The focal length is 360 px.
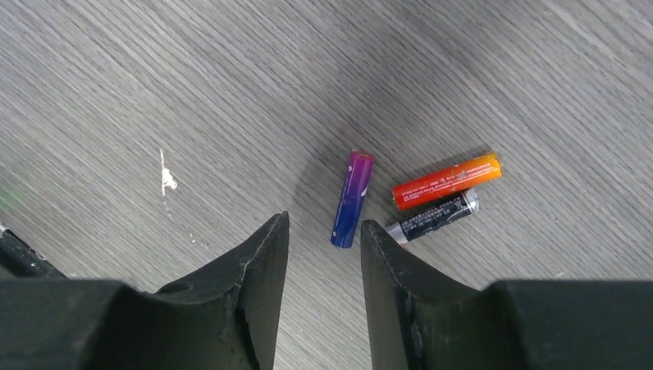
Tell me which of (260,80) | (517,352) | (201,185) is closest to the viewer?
(517,352)

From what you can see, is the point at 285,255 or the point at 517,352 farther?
the point at 285,255

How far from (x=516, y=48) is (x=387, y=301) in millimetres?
107

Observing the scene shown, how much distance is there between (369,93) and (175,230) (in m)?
0.120

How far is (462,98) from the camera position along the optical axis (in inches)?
5.46

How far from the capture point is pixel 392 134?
0.148m

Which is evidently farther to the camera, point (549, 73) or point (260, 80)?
point (260, 80)

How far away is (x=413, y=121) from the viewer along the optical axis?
0.475 ft

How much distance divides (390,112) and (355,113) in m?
0.014

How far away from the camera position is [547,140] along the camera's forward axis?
0.450 feet

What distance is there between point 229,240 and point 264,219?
0.93 inches

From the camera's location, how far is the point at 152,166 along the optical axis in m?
0.175

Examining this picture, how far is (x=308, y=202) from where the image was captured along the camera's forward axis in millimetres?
164

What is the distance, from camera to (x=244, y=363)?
0.076 metres

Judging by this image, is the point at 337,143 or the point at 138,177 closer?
the point at 337,143

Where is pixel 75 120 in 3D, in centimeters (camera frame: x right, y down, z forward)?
(-12.5, -3.2, 17.6)

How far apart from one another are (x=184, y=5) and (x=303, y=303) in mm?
148

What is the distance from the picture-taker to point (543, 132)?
13.7cm

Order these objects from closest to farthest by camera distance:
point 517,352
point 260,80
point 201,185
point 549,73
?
point 517,352 → point 549,73 → point 260,80 → point 201,185

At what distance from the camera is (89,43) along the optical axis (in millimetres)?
162

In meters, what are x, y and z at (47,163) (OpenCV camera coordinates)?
(-0.148, -0.011, 0.187)

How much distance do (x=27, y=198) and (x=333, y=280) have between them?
0.576 feet

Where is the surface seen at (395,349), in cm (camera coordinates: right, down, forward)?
(1.4, 3.4, 7.2)
